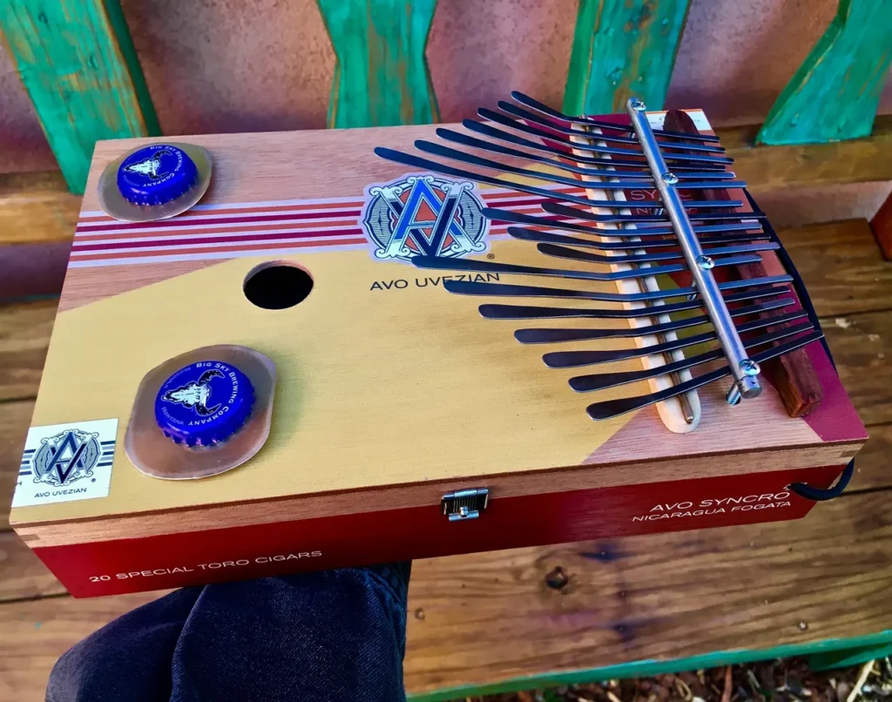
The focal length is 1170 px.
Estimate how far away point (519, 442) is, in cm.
35.7
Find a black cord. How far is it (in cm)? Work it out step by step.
Pixel: (815, 321)
Edge pixels: (746, 190), (831, 497)
Span in the image = √((831 − 746)² + (497 − 190)²) = 319 px
True span ≈ 10.5 cm
Depth = focal length × true span ÷ span in the image = 1170 × 10.5 ÷ 319 = 38.5 cm
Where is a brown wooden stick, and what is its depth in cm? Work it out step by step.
Pixel: (781, 367)
Edge pixels: (674, 110), (808, 412)
Span in the image = √((808 − 674)² + (412 − 110)²) = 330 px
True span ≈ 10.3 cm
Depth = focal length × true span ÷ span in the image = 1170 × 10.3 ÷ 330 = 36.5 cm
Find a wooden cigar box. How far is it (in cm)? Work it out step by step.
Pixel: (368, 386)
Edge pixels: (49, 355), (861, 436)
Span in the image = √((861 − 49)² + (436 − 355)²) = 816 px
True span ≈ 25.8 cm
Depth = focal length × true span ÷ span in the image = 1170 × 25.8 ÷ 816 = 37.0 cm
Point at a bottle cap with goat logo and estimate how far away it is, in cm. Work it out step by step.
Pixel: (205, 403)
Edge pixels: (156, 421), (252, 385)
Span in the image = √((252 − 156)² + (421 − 385)²) = 103 px
True span ≈ 3.0 cm
Depth = focal length × true span ÷ span in the image = 1170 × 3.0 ÷ 103 = 34.1 cm
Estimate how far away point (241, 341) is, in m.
0.376
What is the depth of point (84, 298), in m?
0.384
